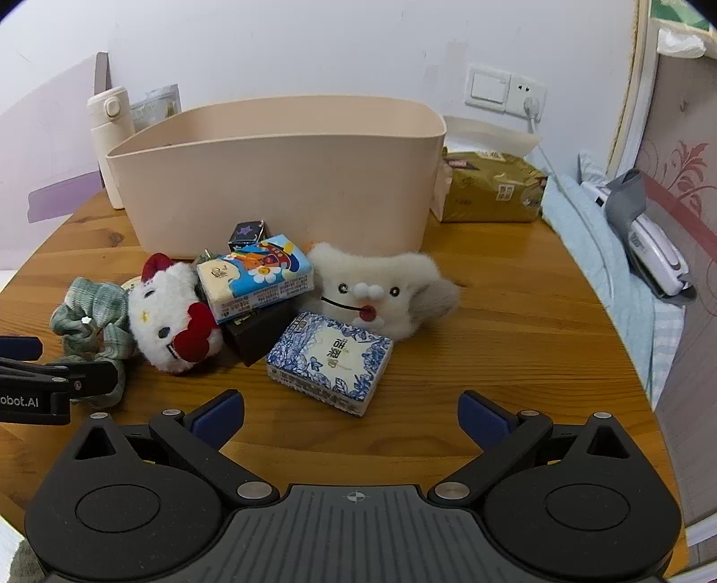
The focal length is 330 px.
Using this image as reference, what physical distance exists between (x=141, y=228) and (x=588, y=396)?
0.39 metres

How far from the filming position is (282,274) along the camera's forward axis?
19.2 centimetres

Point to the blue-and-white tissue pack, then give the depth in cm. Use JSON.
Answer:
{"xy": [330, 361], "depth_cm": 18.6}

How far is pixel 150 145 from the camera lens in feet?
0.91

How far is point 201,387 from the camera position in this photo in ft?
0.64

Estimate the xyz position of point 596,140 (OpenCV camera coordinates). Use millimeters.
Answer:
(554, -402, 538)

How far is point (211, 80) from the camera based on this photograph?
0.51 metres

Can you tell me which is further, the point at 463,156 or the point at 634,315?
the point at 634,315

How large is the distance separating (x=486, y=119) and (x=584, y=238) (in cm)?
36.3

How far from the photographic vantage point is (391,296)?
206mm

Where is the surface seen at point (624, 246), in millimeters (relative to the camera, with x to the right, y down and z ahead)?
(401, -104, 371)

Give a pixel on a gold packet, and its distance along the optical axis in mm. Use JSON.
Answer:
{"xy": [493, 186], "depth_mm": 312}

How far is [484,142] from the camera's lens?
1.066ft

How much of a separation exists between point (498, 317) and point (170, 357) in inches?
9.11

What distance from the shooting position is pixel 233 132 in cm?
35.9

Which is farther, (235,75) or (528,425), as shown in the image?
(235,75)

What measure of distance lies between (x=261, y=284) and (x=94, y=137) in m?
0.39

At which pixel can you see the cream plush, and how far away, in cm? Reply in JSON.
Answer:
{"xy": [381, 292], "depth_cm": 20.0}

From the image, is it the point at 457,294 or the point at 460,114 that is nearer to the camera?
the point at 457,294

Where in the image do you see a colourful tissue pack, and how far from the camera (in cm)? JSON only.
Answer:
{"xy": [256, 276], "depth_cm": 18.6}

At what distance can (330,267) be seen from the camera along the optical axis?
8.26 inches

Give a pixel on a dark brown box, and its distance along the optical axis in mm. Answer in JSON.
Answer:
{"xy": [258, 330], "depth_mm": 198}
